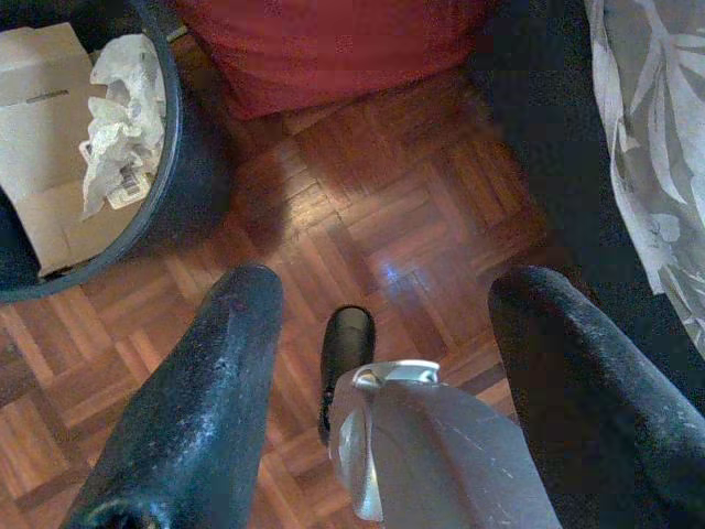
Input: Looking at this photo, what's the depth of the parquet floor at pixel (387, 211)?
(A) 99.7 centimetres
(B) 63.0 centimetres
Output: (B)
Input: Less than 40 centimetres between the lens and the spot at (15, 321)?
(A) Yes
(B) No
Output: (B)
Input: Estimate how far from the lens the dark round bin at pixel (177, 166) is.
(A) 36.3 centimetres
(B) 140.0 centimetres
(C) 275.0 centimetres
(D) 71.3 centimetres
Output: (A)
Input: Depth reading at the spot at (295, 15)?
(A) 22.7 centimetres
(B) 41.8 centimetres
Output: (B)
Input: Need depth of the spot at (160, 190) from the camera.
(A) 99.0 centimetres
(B) 34.9 centimetres
(C) 58.8 centimetres
(D) 20.7 centimetres
Output: (B)
